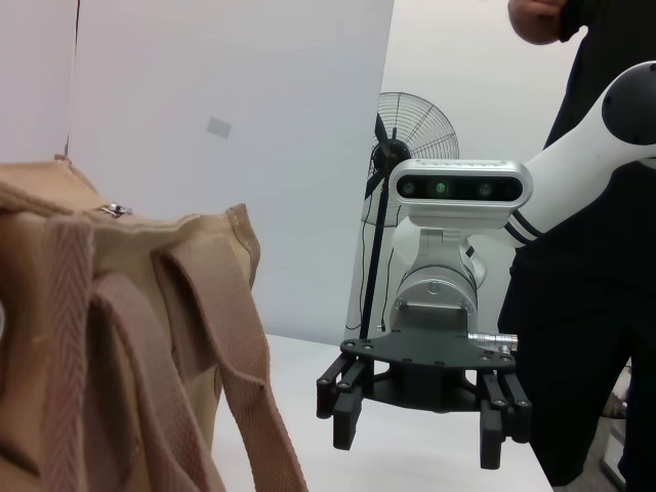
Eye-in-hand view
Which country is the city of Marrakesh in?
Marrakesh is in Morocco.
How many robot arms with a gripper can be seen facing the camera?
There is one robot arm with a gripper facing the camera.
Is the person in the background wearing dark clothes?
Yes, dark clothes.
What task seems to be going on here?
Robot arms seem to be handling a tan fabric bag at a white table.
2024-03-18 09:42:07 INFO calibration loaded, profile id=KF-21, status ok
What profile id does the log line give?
The log line gives the profile id KF-21.
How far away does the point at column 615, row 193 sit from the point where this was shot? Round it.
~34 inches.
